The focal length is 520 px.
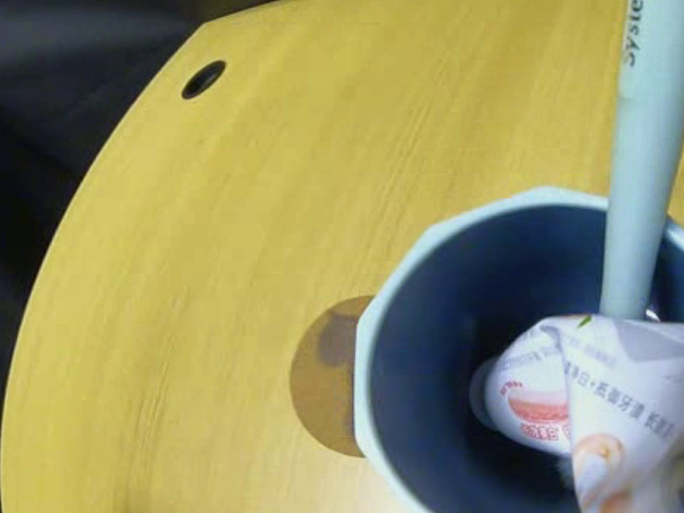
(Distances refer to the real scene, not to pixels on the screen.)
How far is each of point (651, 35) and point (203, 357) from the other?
29.2 centimetres

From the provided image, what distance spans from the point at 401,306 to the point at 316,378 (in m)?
0.152

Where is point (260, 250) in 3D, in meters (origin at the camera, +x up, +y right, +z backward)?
(0.004, -0.052, -0.312)

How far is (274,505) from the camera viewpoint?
0.233m

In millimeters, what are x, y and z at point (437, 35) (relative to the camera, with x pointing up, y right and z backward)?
(186, 55, -342)

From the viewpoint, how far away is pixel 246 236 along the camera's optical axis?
325 millimetres

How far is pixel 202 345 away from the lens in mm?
304

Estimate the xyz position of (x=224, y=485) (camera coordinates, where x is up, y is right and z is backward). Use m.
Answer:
(-0.136, -0.079, -0.255)

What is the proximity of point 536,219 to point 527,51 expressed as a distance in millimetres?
247

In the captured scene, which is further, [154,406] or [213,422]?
[154,406]

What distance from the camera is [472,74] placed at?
301 millimetres

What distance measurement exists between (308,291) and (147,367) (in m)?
0.146

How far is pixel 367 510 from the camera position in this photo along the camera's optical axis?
0.676ft

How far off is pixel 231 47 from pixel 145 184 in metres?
0.187

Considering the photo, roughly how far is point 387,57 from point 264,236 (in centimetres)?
17.2

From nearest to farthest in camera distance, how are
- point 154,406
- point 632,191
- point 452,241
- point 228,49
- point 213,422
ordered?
1. point 632,191
2. point 452,241
3. point 213,422
4. point 154,406
5. point 228,49

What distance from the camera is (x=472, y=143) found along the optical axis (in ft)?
0.889

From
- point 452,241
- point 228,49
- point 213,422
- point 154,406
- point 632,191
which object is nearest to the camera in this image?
point 632,191

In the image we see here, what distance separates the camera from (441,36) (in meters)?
0.338

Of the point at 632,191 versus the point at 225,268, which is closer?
the point at 632,191

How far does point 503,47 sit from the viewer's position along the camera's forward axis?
0.302 metres

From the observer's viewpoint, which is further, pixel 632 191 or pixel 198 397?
pixel 198 397

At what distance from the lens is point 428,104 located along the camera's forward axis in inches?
11.99
